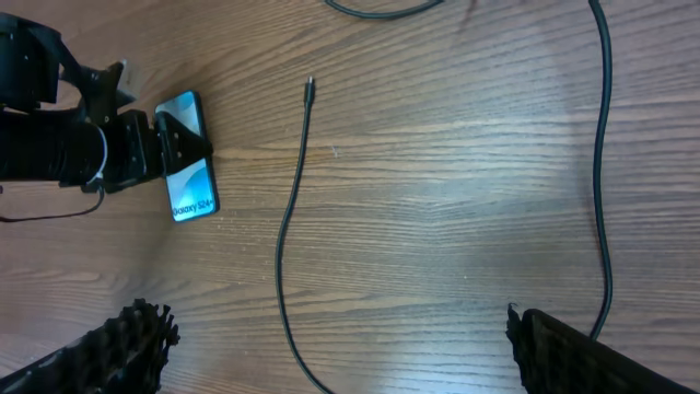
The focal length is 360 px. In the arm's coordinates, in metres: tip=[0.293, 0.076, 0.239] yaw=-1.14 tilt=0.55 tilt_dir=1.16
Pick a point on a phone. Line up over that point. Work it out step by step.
Phone: pixel (193, 193)
Where the gripper would land: (451, 228)
Gap right in the image: about -0.310 m
Gap up in the image: about 0.028 m
Image right, in the arm's axes = (cos(yaw), sin(yaw)) = (cos(-1.14), sin(-1.14)) = (0.418, -0.909)
Image up, in the arm's axes = (-sin(yaw), cos(yaw)) = (0.909, 0.418)
Move = gap right * image right + gap up * image up = -0.310 * (0.418, -0.909) + 0.028 * (0.909, 0.418) = (-0.104, 0.293) m
Target = tip + move = (0.293, 0.076) + (-0.104, 0.293) = (0.189, 0.369) m
Distance to move = sqrt((-0.104)^2 + 0.293^2) = 0.311 m
Lined up before moving (within 0.02 m)? 0.311 >= 0.02, so no
